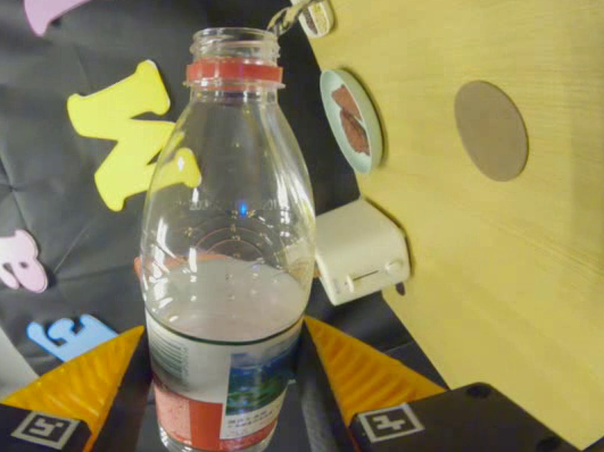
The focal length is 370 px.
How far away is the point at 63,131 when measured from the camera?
2.766 feet

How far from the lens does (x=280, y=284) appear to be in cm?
10.5

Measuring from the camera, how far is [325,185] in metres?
0.866

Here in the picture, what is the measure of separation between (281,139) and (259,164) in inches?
0.44

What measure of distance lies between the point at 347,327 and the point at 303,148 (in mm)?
597

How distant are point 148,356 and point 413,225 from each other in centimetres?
54.0

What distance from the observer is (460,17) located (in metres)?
0.246

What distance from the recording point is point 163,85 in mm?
783

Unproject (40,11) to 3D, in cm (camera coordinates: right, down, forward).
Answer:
(-69.0, -67.0, 66.6)

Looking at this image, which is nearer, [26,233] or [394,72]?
[394,72]

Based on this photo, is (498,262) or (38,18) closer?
(498,262)

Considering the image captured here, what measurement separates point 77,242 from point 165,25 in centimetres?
76.3

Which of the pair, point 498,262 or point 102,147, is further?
point 102,147

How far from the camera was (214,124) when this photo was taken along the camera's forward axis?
0.093 m

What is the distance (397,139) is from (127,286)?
90.6 centimetres

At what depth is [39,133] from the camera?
0.839 meters

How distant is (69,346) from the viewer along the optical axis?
1163mm

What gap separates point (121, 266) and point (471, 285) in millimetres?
931

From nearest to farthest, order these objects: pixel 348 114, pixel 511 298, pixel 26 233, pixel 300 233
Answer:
pixel 300 233
pixel 511 298
pixel 348 114
pixel 26 233

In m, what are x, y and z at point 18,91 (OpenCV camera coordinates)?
(-0.807, -0.435, 0.780)

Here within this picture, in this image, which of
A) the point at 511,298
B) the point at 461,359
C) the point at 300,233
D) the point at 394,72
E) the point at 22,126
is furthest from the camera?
the point at 22,126

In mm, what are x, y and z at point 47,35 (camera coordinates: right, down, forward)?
(-670, -588, 706)

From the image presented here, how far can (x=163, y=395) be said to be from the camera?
4.60 inches
